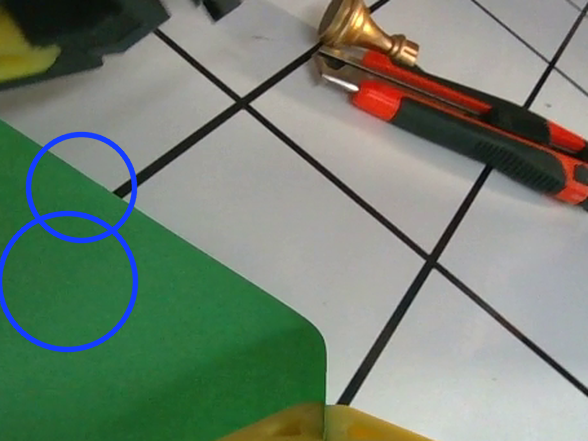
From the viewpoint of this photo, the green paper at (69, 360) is 13.1 centimetres away.
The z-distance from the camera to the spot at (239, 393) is 14.1 centimetres.
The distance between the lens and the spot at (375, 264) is 19.4 centimetres.
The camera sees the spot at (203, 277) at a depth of 15.7 centimetres.
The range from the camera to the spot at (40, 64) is 12.3 centimetres.
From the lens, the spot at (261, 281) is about 17.3 centimetres away.
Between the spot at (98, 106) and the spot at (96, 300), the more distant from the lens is the spot at (98, 106).
